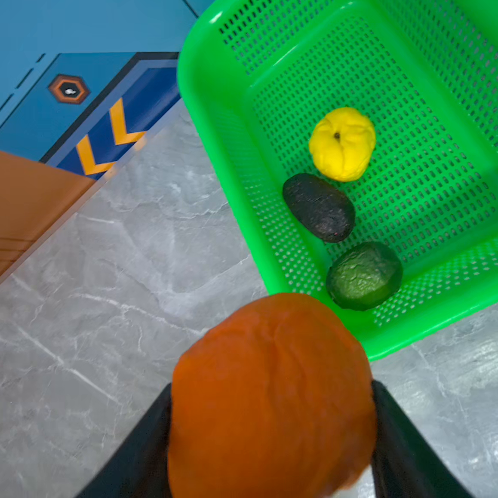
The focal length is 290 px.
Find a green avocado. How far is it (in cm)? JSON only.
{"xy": [363, 275], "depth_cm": 26.5}
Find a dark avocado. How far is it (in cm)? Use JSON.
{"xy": [318, 208], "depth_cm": 28.9}
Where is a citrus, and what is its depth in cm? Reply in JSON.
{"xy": [342, 142], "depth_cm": 28.2}
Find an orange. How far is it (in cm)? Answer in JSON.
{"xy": [271, 365], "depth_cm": 7.5}
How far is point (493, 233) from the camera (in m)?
0.273
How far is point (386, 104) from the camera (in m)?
0.329
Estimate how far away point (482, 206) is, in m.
0.285
